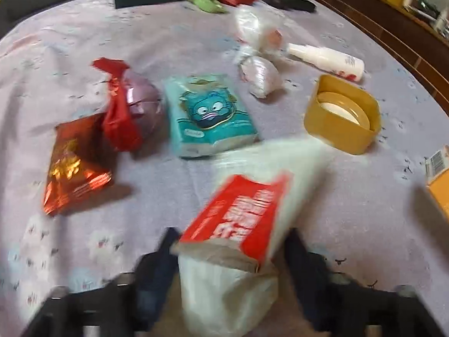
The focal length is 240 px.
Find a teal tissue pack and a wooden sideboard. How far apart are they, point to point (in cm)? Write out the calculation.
Teal tissue pack: pixel (211, 121), depth ≈ 15.9 cm
Wooden sideboard: pixel (362, 7), depth ≈ 69.0 cm
Offset in the image plane ≈ 85.3 cm
Depth offset = 69.0 − 15.9 = 53.1 cm
Straight-line distance = √(offset in the image plane² + depth offset²) = √(85.3² + 53.1²) = 100.5 cm
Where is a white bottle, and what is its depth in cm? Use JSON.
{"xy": [345, 66], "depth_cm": 24.2}
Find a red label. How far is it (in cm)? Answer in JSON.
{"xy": [241, 213], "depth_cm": 9.8}
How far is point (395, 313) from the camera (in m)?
0.053
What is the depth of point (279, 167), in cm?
12.0
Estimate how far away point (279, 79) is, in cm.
20.2
